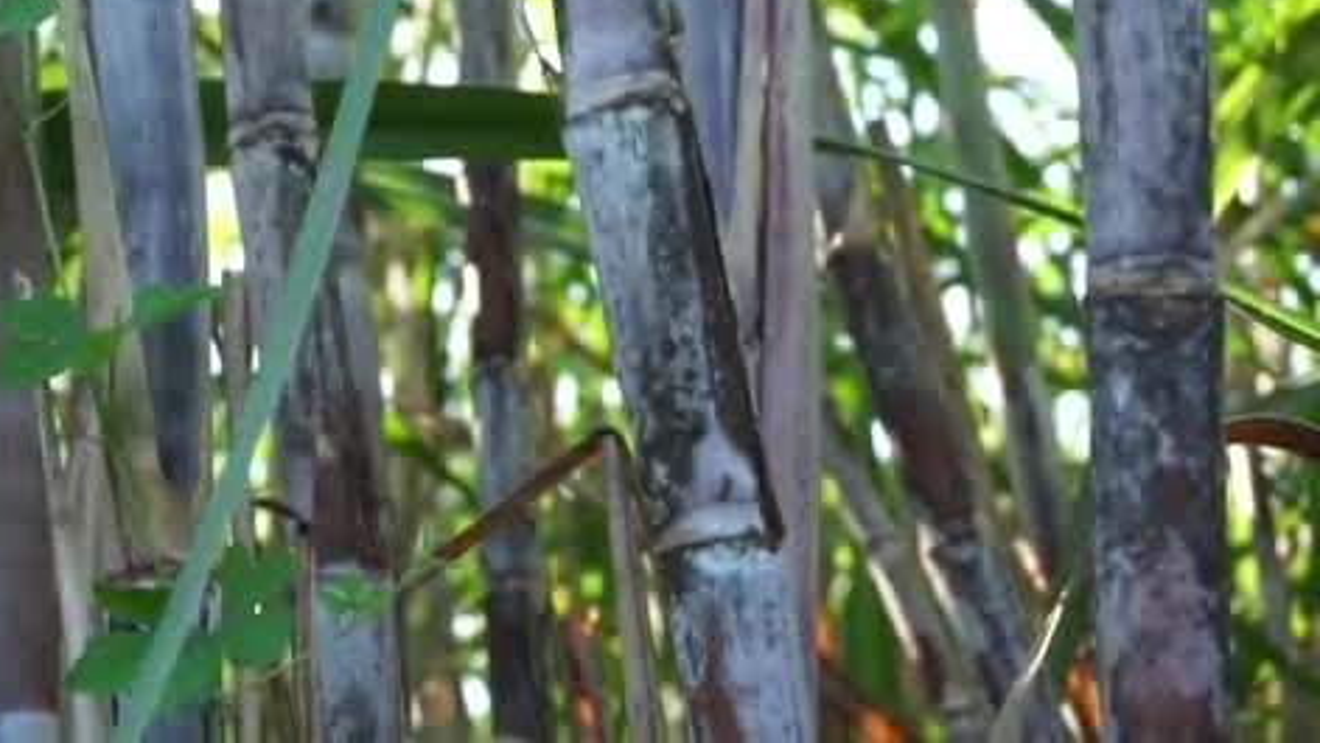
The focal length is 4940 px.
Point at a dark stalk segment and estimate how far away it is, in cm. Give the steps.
Pixel: (923, 421)
Edge pixels: (822, 57), (1041, 735)
Size in the image = sqrt((1041 - 822)^2 + (735 - 57)^2) = 712 px
Physical size ≈ 29.4 cm
Distance from the camera = focal length * physical size / size in the image = 4940 * 29.4 / 712 = 204.0 cm
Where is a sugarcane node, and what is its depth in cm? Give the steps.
Pixel: (623, 93)
Edge pixels: (567, 99), (679, 85)
Size in the image = sqrt((679 - 567)^2 + (99 - 85)^2) = 113 px
Physical size ≈ 3.0 cm
Distance from the camera = focal length * physical size / size in the image = 4940 * 3.0 / 113 = 131.2 cm
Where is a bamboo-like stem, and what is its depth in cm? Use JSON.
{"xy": [9, 427], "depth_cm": 157.1}
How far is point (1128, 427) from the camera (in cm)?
134.5
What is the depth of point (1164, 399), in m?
1.346
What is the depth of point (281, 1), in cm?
156.0
